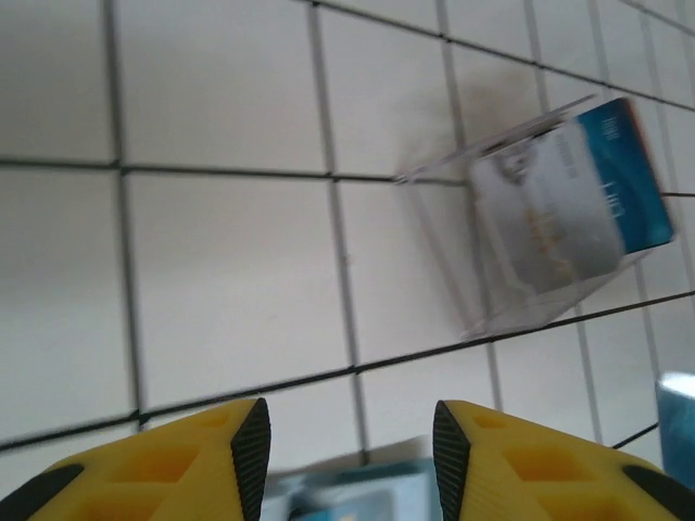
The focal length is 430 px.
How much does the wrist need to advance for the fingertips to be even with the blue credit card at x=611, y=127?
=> 183 mm in the pointing direction.
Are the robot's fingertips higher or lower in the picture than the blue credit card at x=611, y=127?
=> The robot's fingertips are lower in the picture.
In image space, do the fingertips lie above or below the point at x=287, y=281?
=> The fingertips appear below the point at x=287, y=281 in the camera image.
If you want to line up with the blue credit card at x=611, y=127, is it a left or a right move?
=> Hmm, right.
